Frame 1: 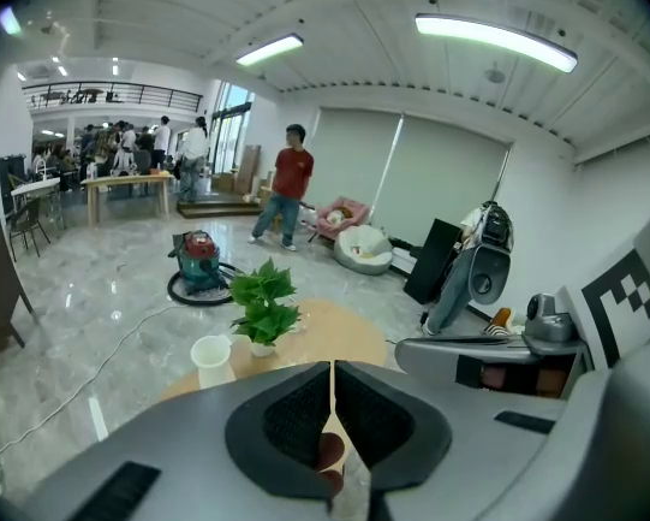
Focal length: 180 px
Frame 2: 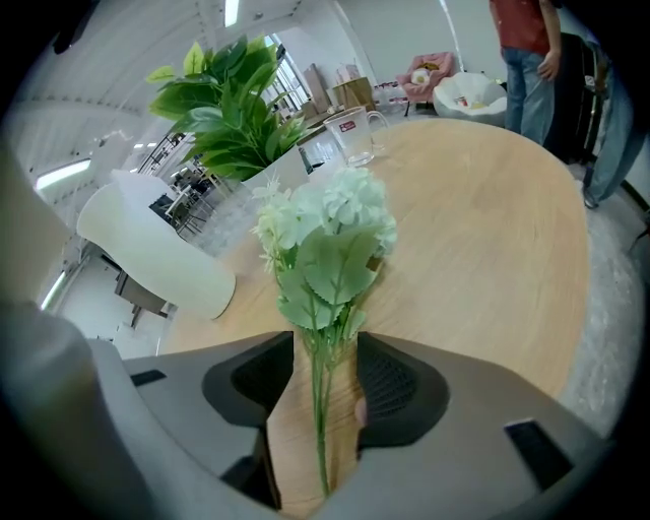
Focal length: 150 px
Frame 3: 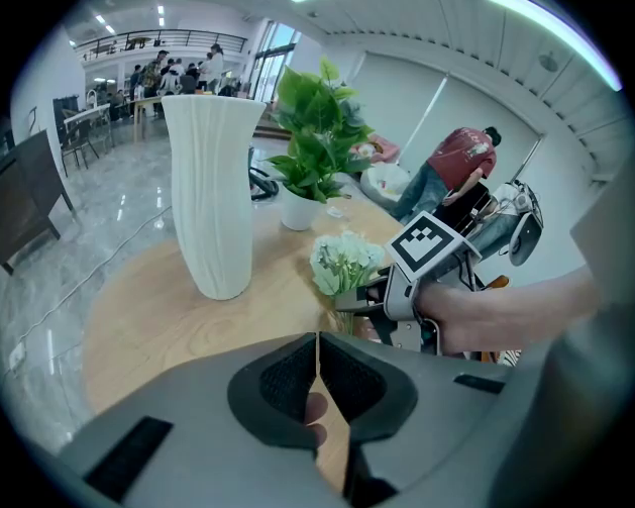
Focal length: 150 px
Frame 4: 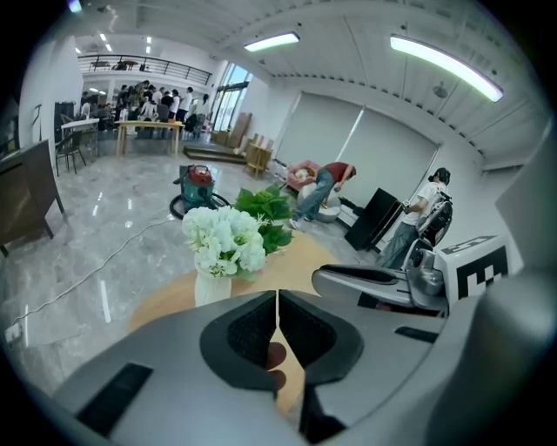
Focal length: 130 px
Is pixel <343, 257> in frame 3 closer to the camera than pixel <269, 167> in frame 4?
yes
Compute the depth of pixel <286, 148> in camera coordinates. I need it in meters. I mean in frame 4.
3.33 m
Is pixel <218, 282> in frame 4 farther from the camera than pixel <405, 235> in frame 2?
yes
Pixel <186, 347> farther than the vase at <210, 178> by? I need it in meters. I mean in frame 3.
0.05 m
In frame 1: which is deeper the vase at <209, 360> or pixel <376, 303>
pixel <376, 303>
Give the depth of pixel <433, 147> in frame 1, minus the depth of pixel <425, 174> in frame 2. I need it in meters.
2.19 m
